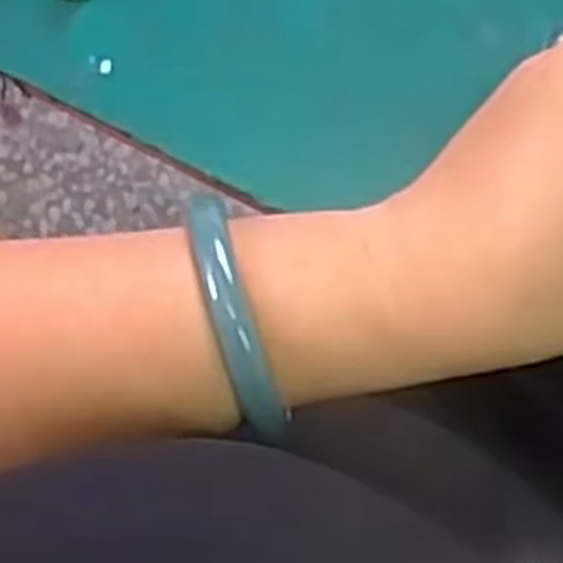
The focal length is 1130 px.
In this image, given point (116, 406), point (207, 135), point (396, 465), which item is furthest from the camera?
point (396, 465)

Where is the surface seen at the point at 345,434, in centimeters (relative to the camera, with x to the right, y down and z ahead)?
(2.4, 5.8, 42.7)

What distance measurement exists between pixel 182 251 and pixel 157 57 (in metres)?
0.089

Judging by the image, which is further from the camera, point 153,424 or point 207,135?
point 207,135

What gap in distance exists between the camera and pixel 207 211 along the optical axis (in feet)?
1.042

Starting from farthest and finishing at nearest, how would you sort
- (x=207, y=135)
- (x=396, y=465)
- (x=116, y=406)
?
1. (x=396, y=465)
2. (x=207, y=135)
3. (x=116, y=406)

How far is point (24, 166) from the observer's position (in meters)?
1.132

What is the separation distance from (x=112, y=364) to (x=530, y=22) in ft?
0.581

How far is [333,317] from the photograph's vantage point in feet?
0.990

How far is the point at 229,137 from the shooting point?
367 mm

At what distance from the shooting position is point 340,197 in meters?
0.366

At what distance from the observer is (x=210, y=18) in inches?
14.68

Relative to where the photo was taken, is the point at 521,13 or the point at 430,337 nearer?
the point at 430,337

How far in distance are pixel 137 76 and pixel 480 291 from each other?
0.140 meters

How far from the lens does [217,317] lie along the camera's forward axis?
0.298 meters

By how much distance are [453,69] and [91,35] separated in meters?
0.116

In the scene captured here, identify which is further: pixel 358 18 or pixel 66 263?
pixel 358 18

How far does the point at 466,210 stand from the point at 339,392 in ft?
0.193

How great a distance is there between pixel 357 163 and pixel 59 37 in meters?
0.104

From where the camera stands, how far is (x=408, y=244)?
11.94 inches

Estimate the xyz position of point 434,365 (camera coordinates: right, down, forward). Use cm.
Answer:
(4.1, 2.3, 30.7)

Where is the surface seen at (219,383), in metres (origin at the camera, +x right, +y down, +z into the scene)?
(-0.017, 0.027, 0.301)

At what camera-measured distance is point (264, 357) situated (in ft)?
0.990
